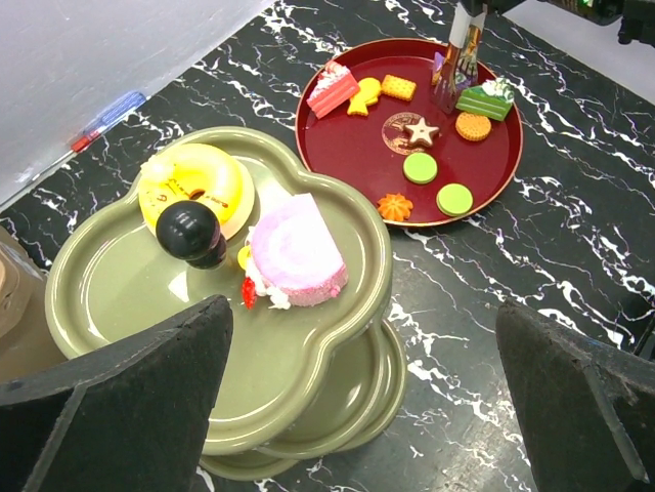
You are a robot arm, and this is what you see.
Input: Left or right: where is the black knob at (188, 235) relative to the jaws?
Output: Confirmed: left.
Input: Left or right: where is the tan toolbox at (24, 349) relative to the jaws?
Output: Confirmed: left.
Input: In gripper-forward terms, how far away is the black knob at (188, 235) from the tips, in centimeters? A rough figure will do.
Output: Roughly 6cm ahead of the tips.
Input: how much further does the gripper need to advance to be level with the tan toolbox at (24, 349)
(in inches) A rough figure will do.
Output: About 4in along the axis.
